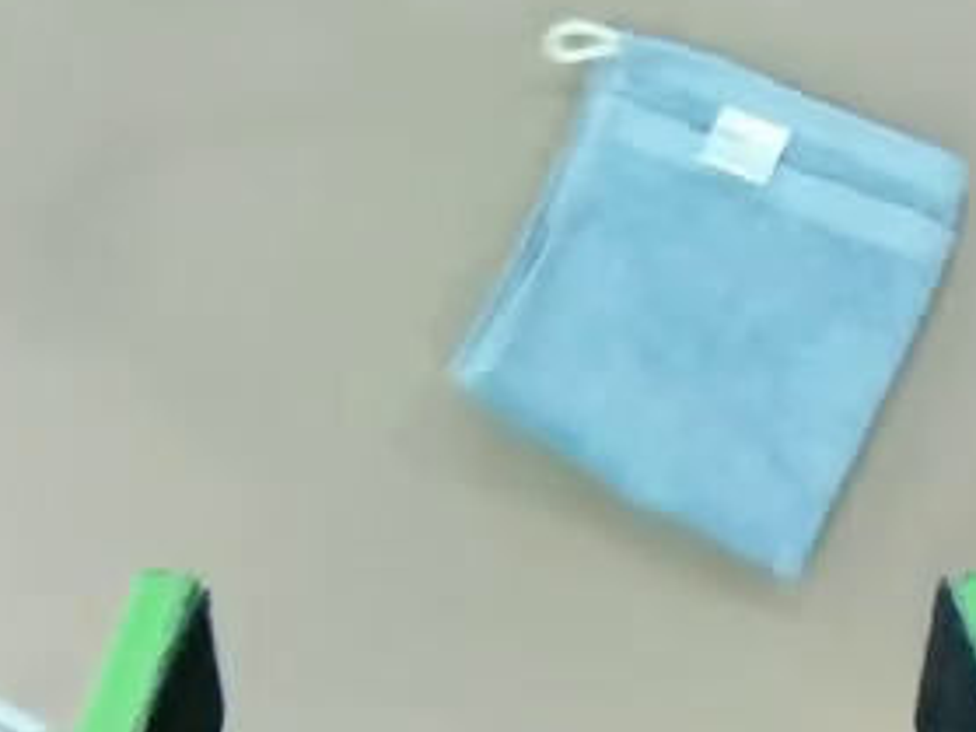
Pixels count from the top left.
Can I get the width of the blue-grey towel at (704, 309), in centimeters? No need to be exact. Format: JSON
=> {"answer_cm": 17}
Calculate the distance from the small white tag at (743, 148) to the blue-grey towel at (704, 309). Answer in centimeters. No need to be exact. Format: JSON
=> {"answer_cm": 7}
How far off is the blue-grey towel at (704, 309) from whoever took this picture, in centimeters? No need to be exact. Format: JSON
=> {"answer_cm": 53}
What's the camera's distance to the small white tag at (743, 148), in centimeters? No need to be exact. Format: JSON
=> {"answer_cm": 54}
